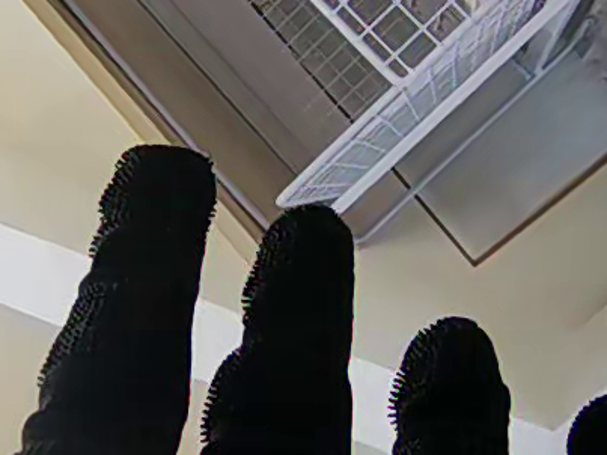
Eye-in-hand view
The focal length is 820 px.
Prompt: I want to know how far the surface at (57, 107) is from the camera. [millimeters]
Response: Approx. 582 mm

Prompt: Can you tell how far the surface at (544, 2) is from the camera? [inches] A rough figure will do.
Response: Approx. 12 in

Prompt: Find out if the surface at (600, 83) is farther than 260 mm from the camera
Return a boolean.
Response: True

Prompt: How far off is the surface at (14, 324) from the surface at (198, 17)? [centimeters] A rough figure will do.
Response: Approx. 25 cm

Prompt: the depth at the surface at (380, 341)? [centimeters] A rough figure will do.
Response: Approx. 53 cm

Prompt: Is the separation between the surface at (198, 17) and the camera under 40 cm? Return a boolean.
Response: False

